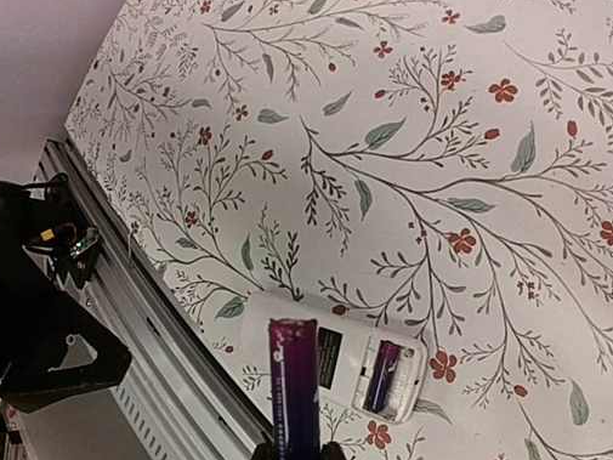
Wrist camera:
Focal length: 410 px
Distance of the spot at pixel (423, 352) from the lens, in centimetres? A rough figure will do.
22 centimetres
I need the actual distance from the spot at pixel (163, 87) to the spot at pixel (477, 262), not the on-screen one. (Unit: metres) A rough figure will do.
0.37 metres
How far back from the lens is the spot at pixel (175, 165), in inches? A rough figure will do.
15 inches
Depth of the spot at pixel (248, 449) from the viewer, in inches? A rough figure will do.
12 inches
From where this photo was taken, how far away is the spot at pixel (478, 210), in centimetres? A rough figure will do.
23 centimetres
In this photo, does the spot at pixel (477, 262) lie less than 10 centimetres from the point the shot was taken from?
no
